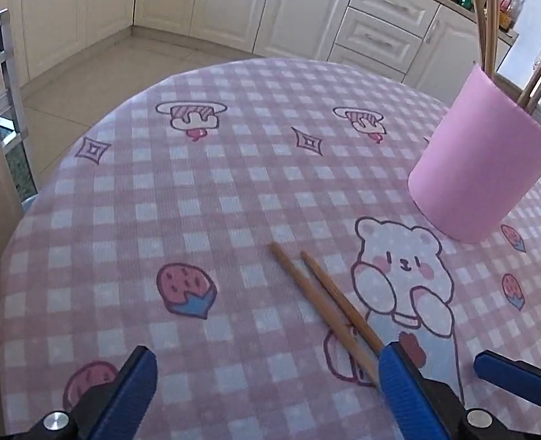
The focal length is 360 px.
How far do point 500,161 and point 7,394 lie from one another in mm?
284

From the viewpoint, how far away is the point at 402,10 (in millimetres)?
1406

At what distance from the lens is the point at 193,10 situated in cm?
171.1

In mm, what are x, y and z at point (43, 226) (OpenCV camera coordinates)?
(-120, 1, 161)

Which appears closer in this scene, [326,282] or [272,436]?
[272,436]

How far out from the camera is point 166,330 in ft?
0.473

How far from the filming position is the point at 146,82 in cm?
153.8

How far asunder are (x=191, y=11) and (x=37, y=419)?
6.799ft

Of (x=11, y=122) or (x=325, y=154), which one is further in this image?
(x=11, y=122)

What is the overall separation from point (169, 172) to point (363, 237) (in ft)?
0.401

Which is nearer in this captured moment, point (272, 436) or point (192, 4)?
point (272, 436)

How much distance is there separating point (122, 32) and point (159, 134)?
80.36 inches

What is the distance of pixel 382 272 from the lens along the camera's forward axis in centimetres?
19.6

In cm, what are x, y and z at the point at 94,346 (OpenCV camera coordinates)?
(-7.4, 5.2, 13.0)

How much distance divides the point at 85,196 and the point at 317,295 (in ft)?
0.448

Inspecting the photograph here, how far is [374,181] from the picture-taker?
0.251 m

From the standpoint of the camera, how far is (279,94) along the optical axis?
300mm

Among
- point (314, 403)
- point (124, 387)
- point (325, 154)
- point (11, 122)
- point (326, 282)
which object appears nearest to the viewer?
point (124, 387)

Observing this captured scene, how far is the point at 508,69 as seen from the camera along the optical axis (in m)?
1.299

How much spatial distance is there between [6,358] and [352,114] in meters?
0.312

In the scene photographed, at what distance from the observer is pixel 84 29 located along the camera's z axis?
1456 mm

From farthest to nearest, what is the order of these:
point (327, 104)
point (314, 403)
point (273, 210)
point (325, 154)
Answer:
point (327, 104)
point (325, 154)
point (273, 210)
point (314, 403)

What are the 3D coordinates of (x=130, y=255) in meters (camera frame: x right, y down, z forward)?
(-0.068, 0.016, 0.164)
